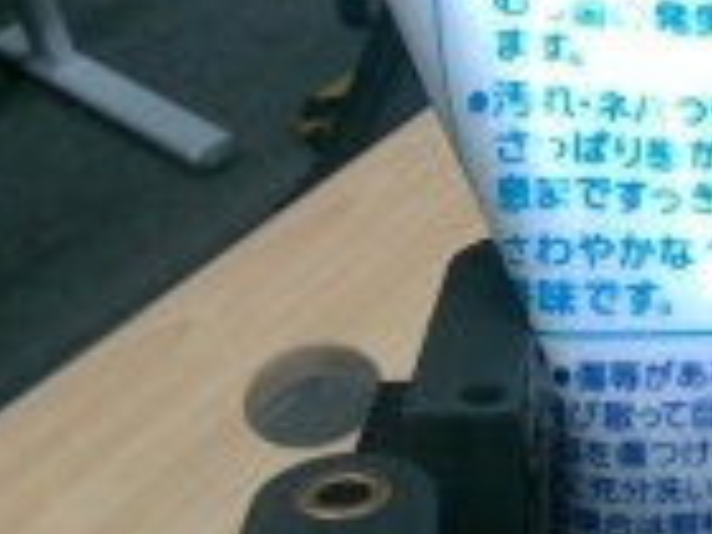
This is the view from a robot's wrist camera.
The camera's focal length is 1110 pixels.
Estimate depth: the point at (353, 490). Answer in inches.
3 in
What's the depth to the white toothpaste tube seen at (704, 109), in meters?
0.08 m
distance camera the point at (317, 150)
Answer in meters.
1.60 m
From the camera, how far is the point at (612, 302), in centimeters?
9 cm
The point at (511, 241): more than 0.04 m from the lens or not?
Yep
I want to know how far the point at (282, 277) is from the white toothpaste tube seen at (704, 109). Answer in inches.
15 in
